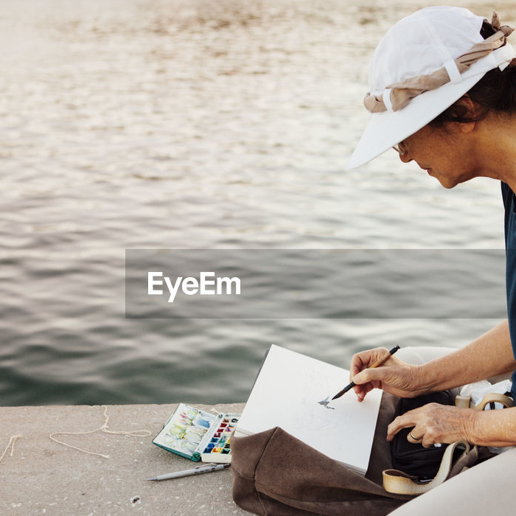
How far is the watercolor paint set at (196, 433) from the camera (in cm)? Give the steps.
Edge pixels: (152, 441), (230, 455)
Real size ≈ 25.8 cm
Size in the image = sqrt((230 - 152)^2 + (455 - 441)^2) = 79 px
Focal length ≈ 810 px
Depth = focal length * real size / size in the image = 810 * 25.8 / 79 = 264.5 cm
